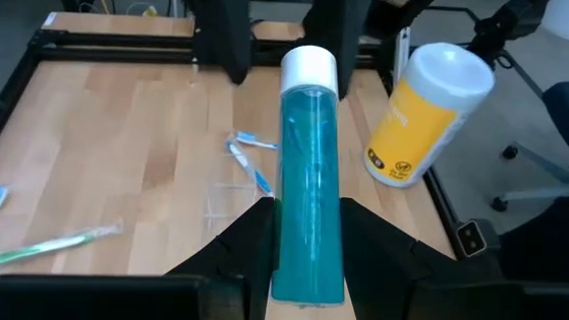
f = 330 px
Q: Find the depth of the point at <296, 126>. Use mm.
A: 108mm
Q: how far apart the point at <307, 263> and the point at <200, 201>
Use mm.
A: 435mm
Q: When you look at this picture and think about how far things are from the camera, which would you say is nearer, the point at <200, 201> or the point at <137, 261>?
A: the point at <137, 261>
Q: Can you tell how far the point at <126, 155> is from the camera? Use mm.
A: 531mm
